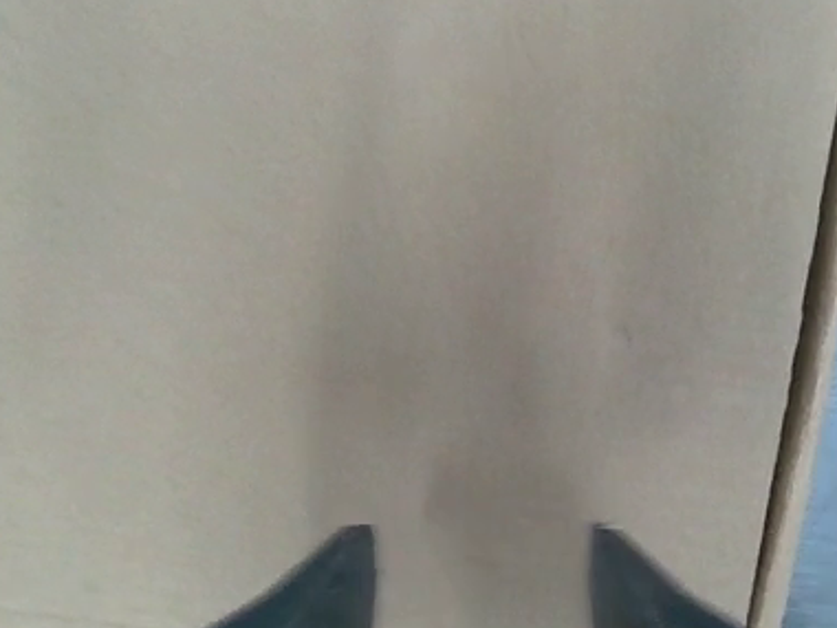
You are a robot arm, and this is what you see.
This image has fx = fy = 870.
1. Do you have the paper box in sight?
yes
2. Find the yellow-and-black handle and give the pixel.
I'd need a view that shows the yellow-and-black handle, and this one doesn't.
